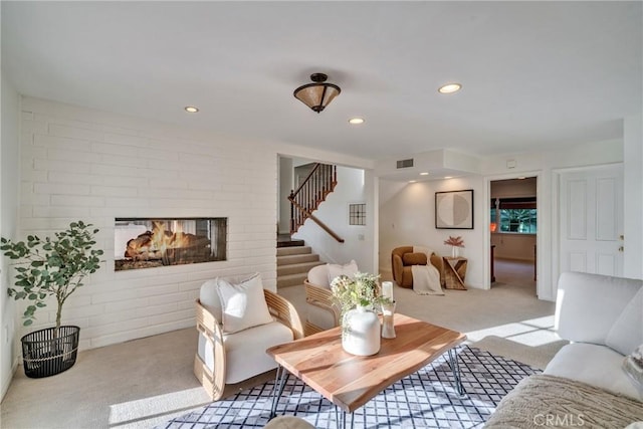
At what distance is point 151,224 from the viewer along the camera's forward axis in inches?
137

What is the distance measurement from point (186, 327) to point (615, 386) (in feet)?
12.6

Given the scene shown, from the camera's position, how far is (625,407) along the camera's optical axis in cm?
139

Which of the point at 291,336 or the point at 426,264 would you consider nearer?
the point at 291,336

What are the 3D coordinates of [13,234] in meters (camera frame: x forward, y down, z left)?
(2.54, 0.17, 2.66)

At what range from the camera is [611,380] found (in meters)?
1.62

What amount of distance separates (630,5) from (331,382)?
253 cm

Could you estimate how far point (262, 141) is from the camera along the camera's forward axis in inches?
168

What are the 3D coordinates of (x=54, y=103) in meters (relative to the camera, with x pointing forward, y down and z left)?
(2.87, -1.08, 2.61)

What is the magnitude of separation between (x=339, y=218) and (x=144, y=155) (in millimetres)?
4525

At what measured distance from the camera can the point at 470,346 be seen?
312cm

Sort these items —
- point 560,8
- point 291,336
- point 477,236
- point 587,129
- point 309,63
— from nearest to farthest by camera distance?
point 560,8 < point 309,63 < point 291,336 < point 587,129 < point 477,236

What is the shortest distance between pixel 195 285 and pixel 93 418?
70.8 inches

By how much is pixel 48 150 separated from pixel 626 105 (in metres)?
5.65

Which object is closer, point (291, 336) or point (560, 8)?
point (560, 8)

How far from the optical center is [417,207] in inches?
265

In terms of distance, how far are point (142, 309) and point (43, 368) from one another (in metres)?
0.93

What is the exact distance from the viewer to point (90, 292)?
9.91 ft

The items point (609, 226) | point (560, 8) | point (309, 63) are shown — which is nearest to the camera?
point (560, 8)

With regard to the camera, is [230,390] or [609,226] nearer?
[230,390]

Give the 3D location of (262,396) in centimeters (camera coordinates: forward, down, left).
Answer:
(223, 138, 45)

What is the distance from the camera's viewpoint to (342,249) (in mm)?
6848

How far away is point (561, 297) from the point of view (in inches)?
93.0
